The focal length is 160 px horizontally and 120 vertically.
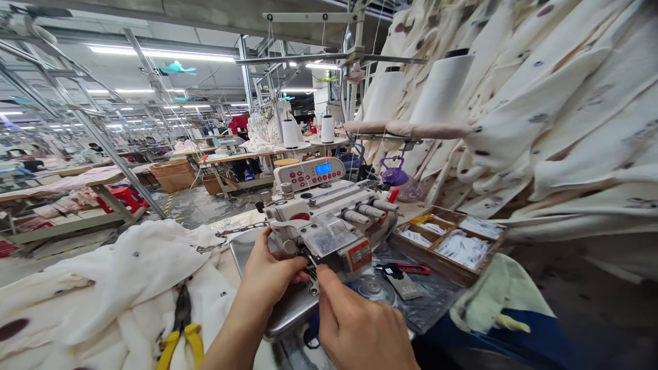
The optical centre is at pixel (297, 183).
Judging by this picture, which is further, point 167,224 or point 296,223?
point 167,224

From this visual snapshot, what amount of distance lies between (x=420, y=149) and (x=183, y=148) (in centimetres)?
374.8

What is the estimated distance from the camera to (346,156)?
510mm

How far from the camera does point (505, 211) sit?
0.584 metres

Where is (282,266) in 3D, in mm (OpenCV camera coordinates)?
(-18, 134, 195)

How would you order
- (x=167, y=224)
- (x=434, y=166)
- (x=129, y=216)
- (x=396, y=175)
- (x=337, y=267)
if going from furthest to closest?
(x=129, y=216), (x=434, y=166), (x=396, y=175), (x=167, y=224), (x=337, y=267)

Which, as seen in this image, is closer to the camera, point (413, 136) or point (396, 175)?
point (413, 136)

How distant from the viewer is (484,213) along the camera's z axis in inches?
19.09

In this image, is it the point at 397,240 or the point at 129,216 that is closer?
the point at 397,240

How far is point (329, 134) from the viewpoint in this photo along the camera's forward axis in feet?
1.787

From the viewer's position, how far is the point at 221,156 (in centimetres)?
200.3

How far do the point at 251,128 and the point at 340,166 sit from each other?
2257 mm

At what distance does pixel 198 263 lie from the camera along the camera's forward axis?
0.345 meters

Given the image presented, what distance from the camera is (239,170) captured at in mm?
2288

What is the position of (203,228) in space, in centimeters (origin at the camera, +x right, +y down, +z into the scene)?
(-27.7, 17.6, 47.9)

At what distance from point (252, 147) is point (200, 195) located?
1.419m

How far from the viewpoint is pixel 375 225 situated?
33.1 cm

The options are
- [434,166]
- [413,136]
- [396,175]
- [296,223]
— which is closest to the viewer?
[296,223]

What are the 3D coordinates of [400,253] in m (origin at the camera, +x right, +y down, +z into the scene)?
(0.230, 0.204, 0.355)

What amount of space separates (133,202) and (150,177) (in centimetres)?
227.2

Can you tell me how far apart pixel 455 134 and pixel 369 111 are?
0.233m

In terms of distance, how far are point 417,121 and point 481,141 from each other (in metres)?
0.174

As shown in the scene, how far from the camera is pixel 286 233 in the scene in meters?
0.216
